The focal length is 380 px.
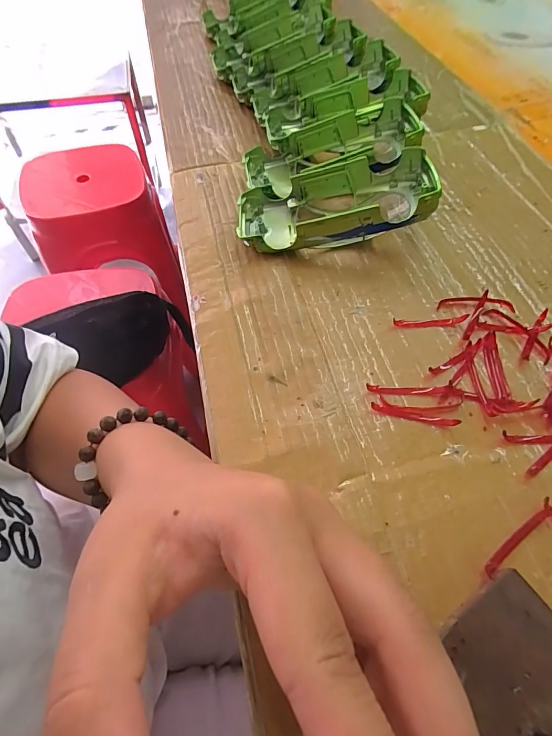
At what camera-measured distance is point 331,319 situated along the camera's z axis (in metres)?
0.236

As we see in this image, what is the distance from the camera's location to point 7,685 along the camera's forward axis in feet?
0.519

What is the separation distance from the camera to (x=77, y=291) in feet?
2.281

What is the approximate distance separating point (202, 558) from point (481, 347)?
19.0 centimetres

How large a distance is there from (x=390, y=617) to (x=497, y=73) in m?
0.518

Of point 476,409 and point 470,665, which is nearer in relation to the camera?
point 470,665

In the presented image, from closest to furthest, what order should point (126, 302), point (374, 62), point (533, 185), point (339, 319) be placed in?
1. point (339, 319)
2. point (533, 185)
3. point (374, 62)
4. point (126, 302)

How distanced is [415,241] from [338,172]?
73 mm

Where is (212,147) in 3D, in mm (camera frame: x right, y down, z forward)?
(-56, -194, 336)

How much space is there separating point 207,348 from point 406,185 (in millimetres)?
179

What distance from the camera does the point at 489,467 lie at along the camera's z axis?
189 millimetres

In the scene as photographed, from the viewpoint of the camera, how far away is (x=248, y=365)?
219 mm

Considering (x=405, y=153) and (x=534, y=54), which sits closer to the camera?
(x=405, y=153)

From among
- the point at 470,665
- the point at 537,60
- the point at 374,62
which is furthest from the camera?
the point at 537,60

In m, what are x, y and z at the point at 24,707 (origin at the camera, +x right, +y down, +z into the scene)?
(-0.106, 0.143, 0.161)

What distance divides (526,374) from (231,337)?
17.0 centimetres

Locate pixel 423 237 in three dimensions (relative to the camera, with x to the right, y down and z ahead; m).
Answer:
(0.106, -0.094, 0.273)

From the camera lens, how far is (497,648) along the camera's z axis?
141 millimetres

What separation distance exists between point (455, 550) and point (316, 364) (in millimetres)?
112

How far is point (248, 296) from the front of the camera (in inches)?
9.67

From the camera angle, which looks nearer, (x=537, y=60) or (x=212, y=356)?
(x=212, y=356)

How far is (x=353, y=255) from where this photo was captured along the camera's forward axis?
0.872ft

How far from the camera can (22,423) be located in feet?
0.803
